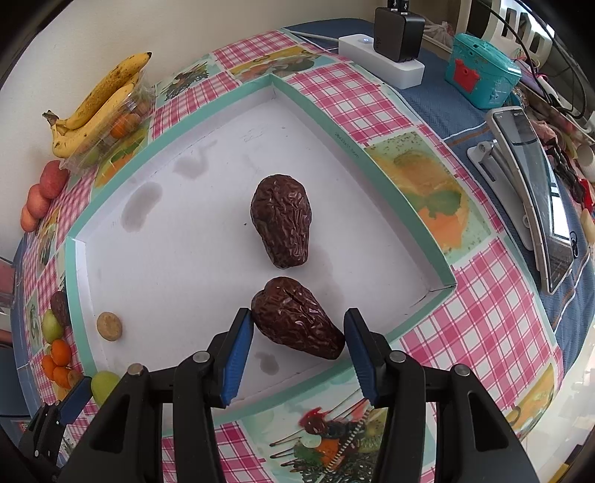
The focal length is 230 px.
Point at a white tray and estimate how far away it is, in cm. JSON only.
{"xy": [170, 253], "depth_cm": 16.3}
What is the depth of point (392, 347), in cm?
12.7
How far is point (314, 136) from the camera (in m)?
0.17
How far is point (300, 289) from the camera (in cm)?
11.2
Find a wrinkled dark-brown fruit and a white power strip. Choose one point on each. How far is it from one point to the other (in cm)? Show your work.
Wrinkled dark-brown fruit: pixel (288, 314), depth ≈ 10.4 cm
White power strip: pixel (409, 77), depth ≈ 17.2 cm
Difference in the image plane ≈ 26.0 cm
Depth difference = 17.2 - 10.4 = 6.8 cm
Distance = sqrt(difference in the image plane^2 + depth difference^2) = sqrt(26.0^2 + 6.8^2) = 26.9 cm
